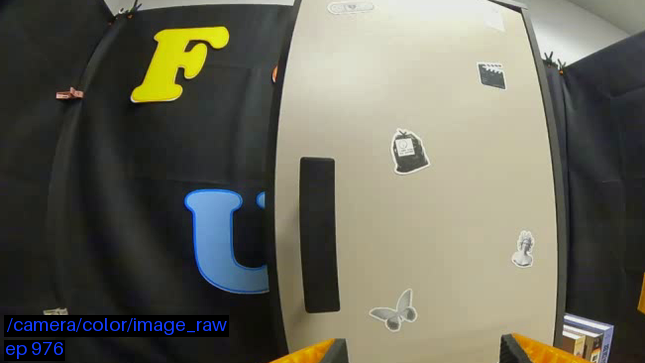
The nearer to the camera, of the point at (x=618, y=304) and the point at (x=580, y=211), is the point at (x=618, y=304).
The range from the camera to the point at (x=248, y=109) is 33.0in.
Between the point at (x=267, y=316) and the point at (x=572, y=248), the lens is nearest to the point at (x=267, y=316).
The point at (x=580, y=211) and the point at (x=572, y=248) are 6.5in apart.
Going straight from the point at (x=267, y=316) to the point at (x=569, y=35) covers 85.3in.
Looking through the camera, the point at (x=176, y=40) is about 33.9in away.
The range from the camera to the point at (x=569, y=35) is 50.2in.
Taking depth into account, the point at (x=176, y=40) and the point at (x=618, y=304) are 70.6in apart.
